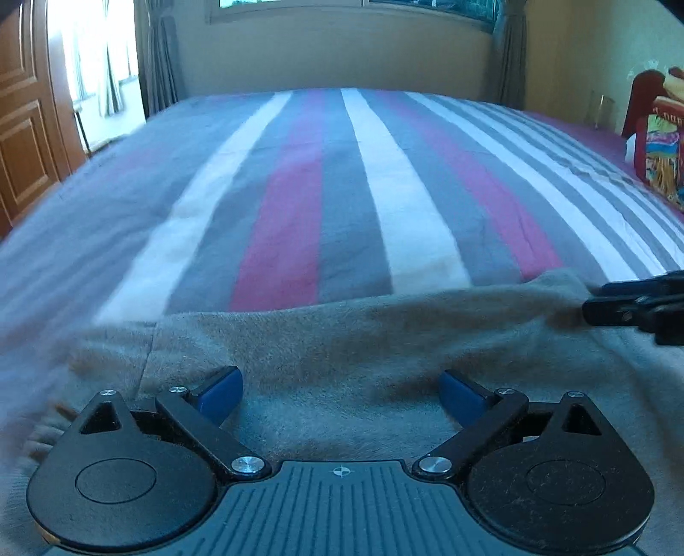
**State how much farther from the camera the point at (x=459, y=91) is than the point at (x=499, y=507).
Options: 83.3 in | 33.9 in | 53.1 in**
53.1 in

**Estimate how far from the lens the point at (x=494, y=214) is.
Options: 9.4 in | 5.0 in**
9.4 in

**Is the distance from the camera to the point at (x=364, y=171) smaller than the distance from the camera to the point at (x=546, y=109)?
Options: Yes | No**
Yes

**Which one is less deep in the scene, the point at (x=94, y=183) or the point at (x=304, y=39)?
Options: the point at (x=304, y=39) | the point at (x=94, y=183)**
the point at (x=94, y=183)

